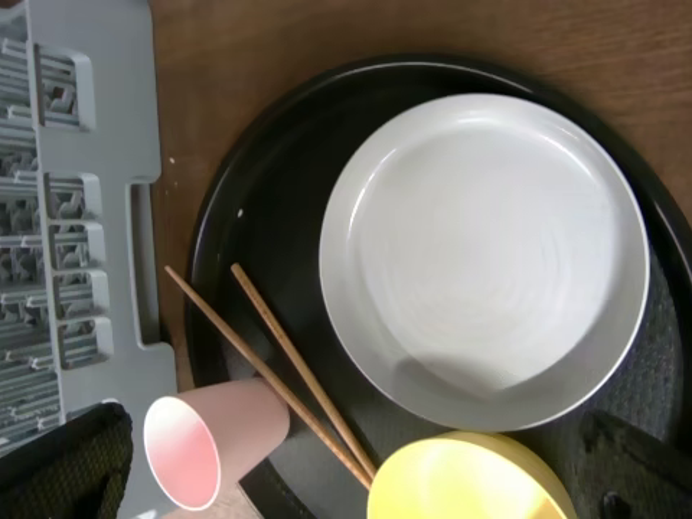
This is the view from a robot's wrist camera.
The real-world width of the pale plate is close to 18 centimetres.
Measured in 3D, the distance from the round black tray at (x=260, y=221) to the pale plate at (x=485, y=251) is 18 centimetres.
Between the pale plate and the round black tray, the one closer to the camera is the pale plate.
